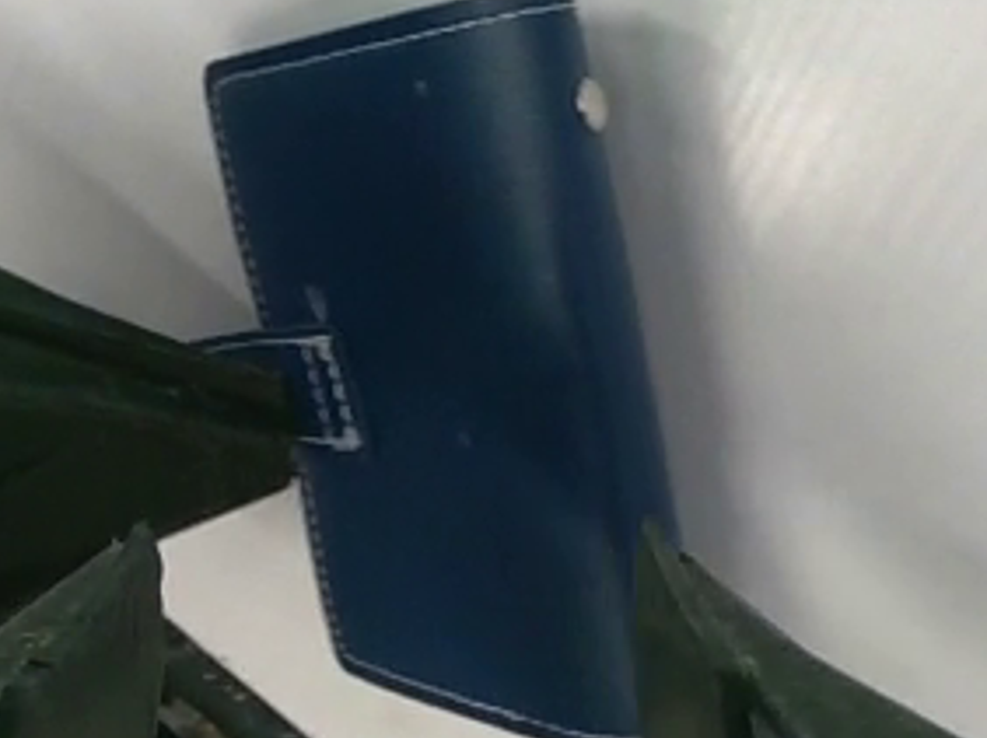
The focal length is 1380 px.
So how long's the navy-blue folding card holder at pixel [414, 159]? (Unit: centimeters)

10.5

